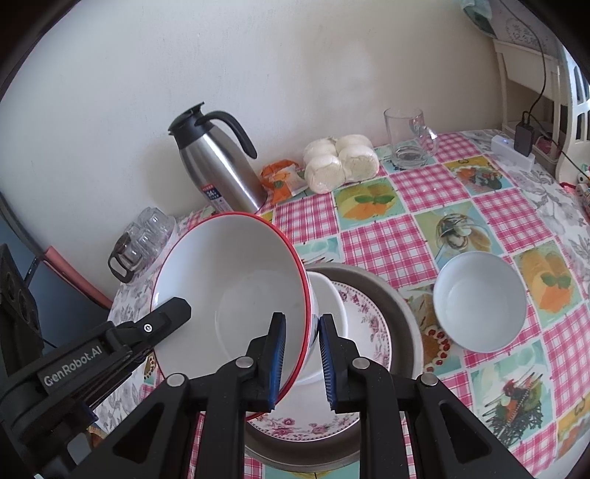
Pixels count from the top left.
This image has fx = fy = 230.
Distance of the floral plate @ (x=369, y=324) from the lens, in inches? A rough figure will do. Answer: 9 inches
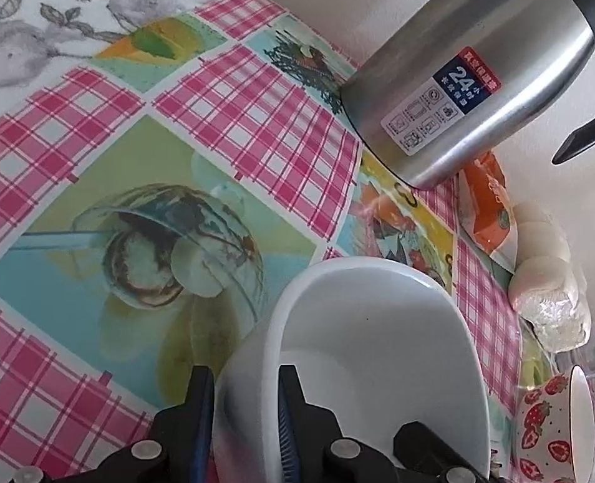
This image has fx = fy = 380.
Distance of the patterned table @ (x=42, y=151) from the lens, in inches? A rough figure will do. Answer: 5 inches
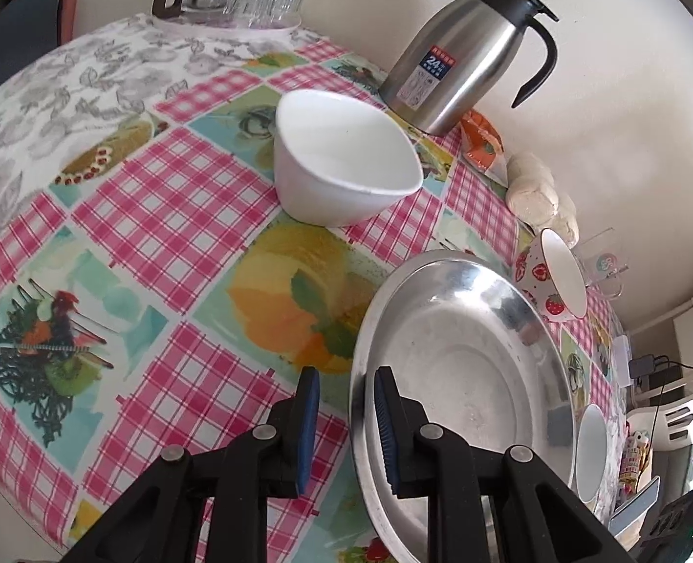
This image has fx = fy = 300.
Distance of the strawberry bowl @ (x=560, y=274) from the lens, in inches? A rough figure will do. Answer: 13 inches
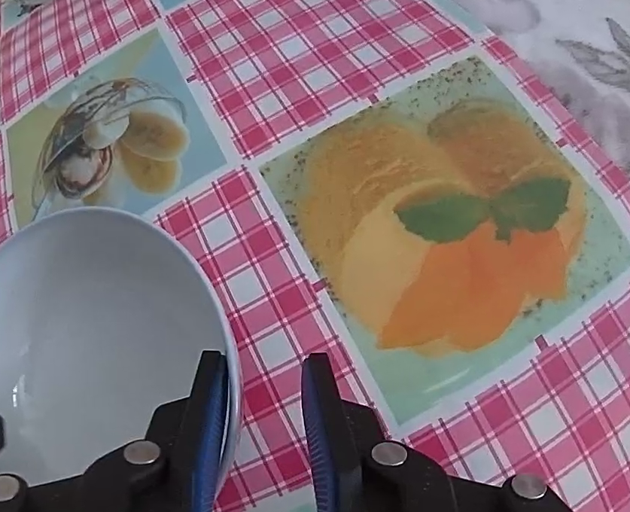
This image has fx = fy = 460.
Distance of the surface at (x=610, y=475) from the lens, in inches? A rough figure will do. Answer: 5 inches
